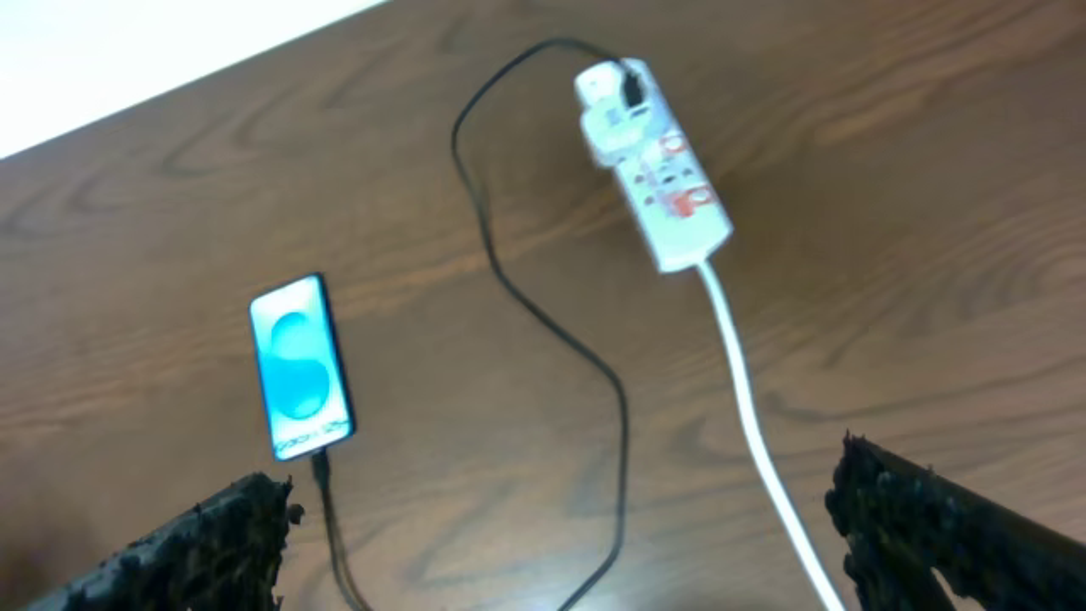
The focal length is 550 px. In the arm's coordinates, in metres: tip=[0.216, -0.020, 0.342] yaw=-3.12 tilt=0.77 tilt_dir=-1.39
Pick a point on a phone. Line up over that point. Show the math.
Phone: at (302, 381)
Spot straight below the gripper: (608, 496)
Gap right in the image ≈ -0.266 m
Gap up in the image ≈ 0.094 m
Image right, in the arm's axes = (cos(yaw), sin(yaw)) = (cos(-3.12), sin(-3.12)) = (-1.000, -0.022)
Image up, in the arm's axes = (-sin(yaw), cos(yaw)) = (0.022, -1.000)
Move = gap right × image right + gap up × image up = -0.266 × (-1.000, -0.022) + 0.094 × (0.022, -1.000) = (0.268, -0.088) m
New position = tip + move = (0.216, -0.020) + (0.268, -0.088) = (0.484, -0.108) m
Length of the move = √(0.268² + (-0.088)²) = 0.282 m
Lined up already (within 0.02 m)? 0.282 ≥ 0.02, so no
